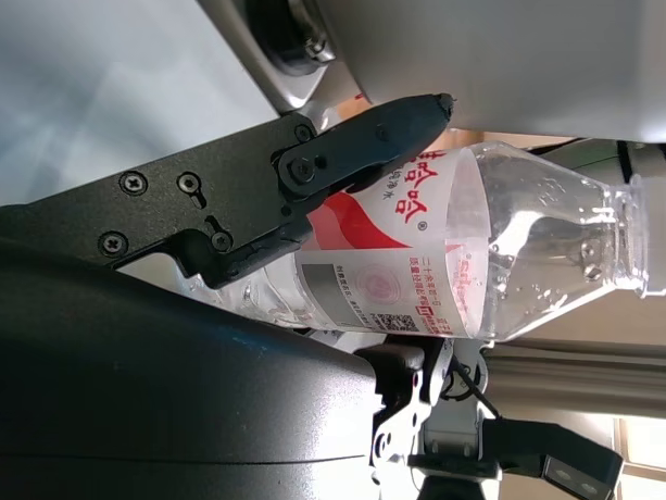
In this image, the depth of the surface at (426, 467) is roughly 33.3 cm.
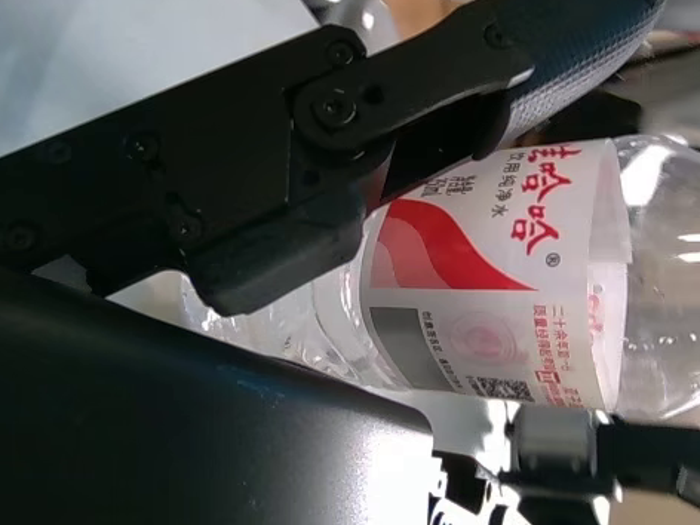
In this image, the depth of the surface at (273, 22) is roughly 20.8 cm.
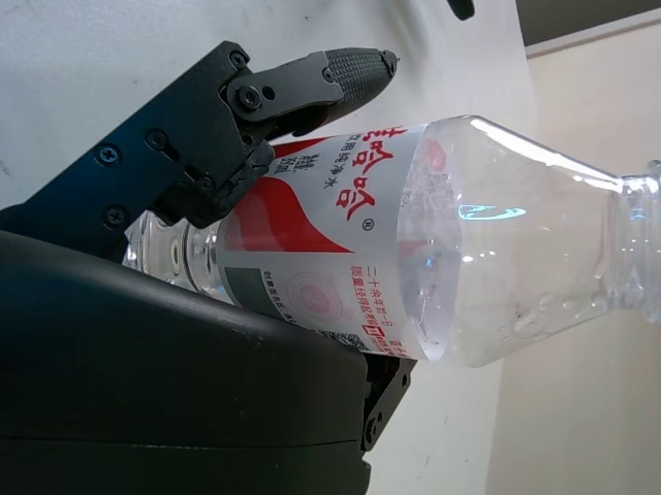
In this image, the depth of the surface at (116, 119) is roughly 15.5 cm.
